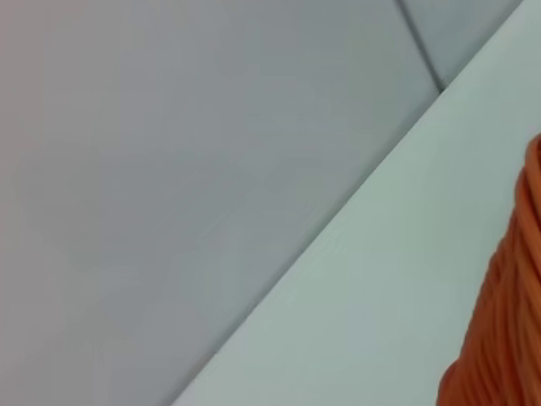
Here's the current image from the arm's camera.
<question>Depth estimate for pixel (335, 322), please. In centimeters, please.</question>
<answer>About 54.4 centimeters.</answer>
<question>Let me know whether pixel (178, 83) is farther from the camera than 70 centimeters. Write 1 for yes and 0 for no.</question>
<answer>0</answer>
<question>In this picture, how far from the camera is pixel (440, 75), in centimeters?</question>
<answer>Somewhere near 59.3 centimeters.</answer>
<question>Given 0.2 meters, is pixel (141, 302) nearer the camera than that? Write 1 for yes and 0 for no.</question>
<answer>0</answer>
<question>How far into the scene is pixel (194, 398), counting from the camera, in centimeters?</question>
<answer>Roughly 55.9 centimeters from the viewpoint.</answer>
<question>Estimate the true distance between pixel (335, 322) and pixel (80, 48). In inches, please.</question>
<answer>Best guess: 8.8 inches.</answer>
